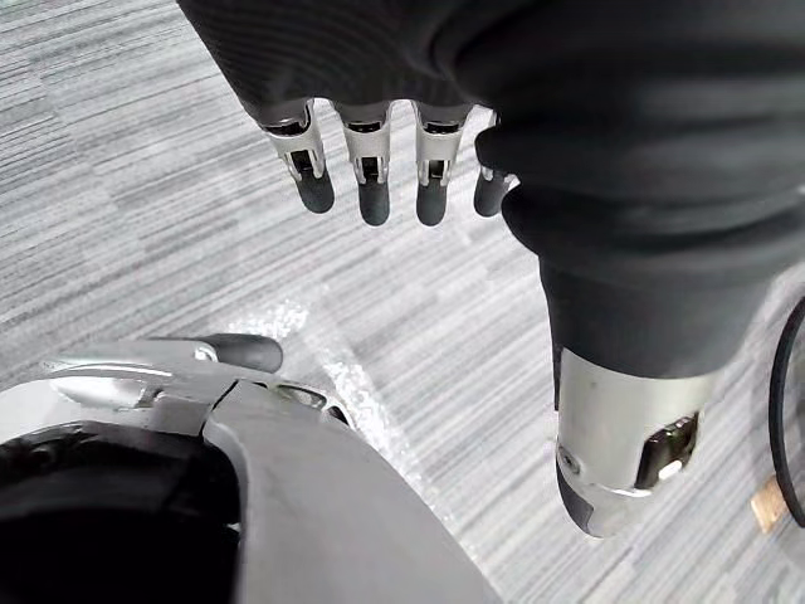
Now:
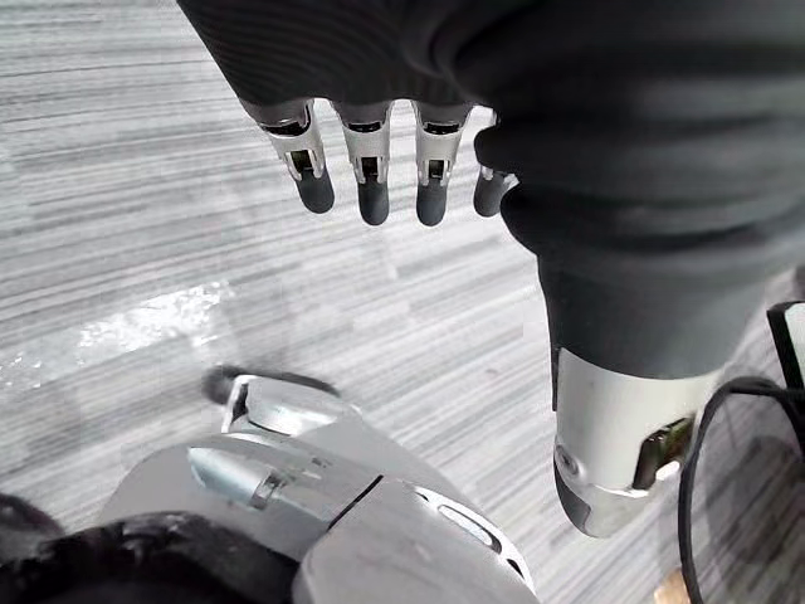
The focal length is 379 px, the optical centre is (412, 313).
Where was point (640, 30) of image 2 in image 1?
on the gripper
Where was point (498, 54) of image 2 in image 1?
on the gripper
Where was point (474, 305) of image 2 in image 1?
hidden
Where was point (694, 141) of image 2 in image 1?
on the gripper
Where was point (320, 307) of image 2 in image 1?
[405, 286]
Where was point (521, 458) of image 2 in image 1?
hidden
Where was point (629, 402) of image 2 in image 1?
on the gripper
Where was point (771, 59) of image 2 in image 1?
on the gripper
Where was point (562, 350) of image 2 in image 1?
on the gripper
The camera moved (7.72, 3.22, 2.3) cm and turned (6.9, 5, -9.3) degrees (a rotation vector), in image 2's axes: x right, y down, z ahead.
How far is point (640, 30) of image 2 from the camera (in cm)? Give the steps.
Same point in image 1: it moves with the camera, so can't triangulate
Depth: about 4.3 cm
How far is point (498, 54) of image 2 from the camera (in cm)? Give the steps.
Same point in image 1: it moves with the camera, so can't triangulate
Depth: about 5.5 cm
